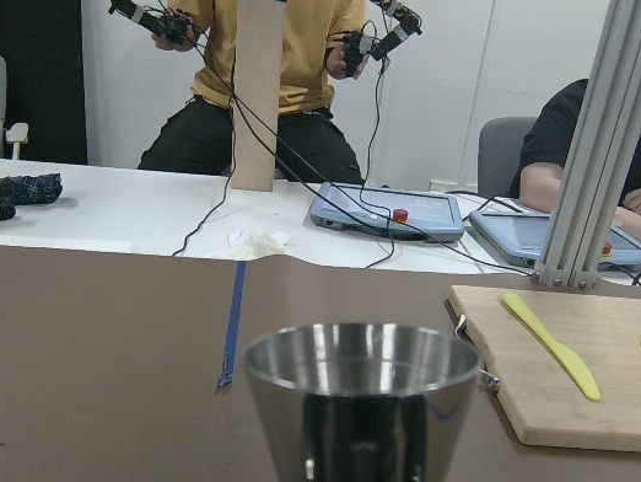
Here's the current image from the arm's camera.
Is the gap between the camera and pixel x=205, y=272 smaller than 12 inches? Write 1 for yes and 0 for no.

0

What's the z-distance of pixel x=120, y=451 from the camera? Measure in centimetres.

38.7 centimetres.

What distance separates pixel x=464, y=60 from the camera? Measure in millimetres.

2417 millimetres.

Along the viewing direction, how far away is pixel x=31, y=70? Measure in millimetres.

2140 millimetres.

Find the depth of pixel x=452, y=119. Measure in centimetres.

250.6 centimetres.

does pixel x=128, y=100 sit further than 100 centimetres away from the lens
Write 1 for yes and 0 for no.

1

